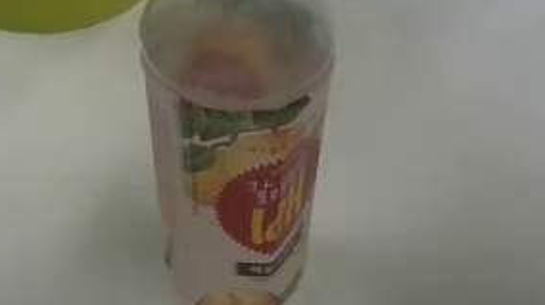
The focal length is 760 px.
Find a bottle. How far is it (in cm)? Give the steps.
Position in the image: (235, 50)
Opposite edges: (149, 84), (330, 64)
Apparent size = √((330 - 149)² + (84 - 64)²) = 182 px
Actual size ≈ 6.1 cm
Depth = focal length × actual size / apparent size = 760 × 6.1 / 182 = 25.5 cm
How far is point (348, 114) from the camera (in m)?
0.441
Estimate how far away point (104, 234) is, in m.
0.386
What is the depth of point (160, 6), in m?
0.238
